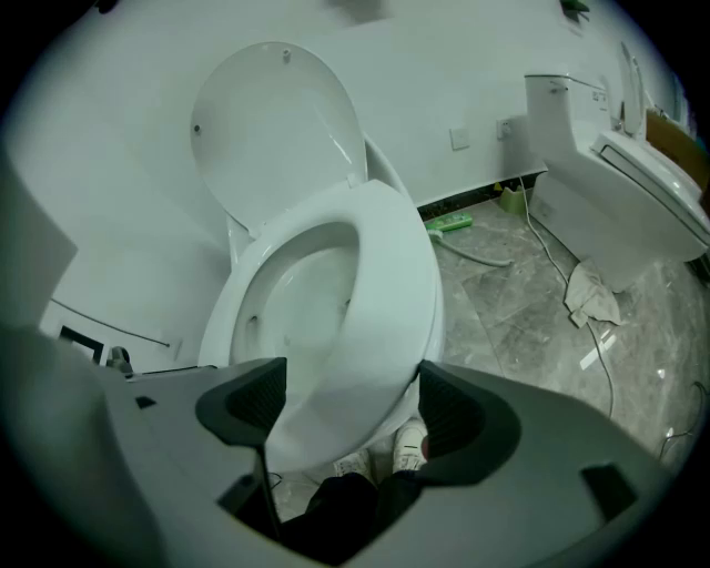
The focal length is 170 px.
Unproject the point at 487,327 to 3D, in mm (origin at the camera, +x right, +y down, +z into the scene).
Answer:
(406, 146, 420)

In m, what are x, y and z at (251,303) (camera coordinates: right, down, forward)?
(-0.207, 0.047, 0.304)

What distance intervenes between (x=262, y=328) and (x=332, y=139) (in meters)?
0.406

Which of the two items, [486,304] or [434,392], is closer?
[434,392]

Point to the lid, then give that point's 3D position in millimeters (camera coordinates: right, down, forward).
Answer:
[272,134], at (-163, -289, 250)

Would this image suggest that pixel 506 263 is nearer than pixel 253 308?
No

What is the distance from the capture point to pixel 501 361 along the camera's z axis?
35.2cm

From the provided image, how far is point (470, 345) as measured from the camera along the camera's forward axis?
0.417 m

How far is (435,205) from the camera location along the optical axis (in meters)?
0.725

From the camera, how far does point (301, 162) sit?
28.9 cm

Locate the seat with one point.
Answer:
[388, 279]

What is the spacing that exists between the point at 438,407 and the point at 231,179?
485 mm

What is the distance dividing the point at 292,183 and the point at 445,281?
1.872ft

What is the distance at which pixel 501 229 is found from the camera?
57.6cm

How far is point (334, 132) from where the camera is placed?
0.252 metres

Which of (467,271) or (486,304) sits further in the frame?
(467,271)

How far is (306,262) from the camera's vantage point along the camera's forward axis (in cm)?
39.2

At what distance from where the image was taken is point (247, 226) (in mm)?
362

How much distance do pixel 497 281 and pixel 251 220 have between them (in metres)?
0.773
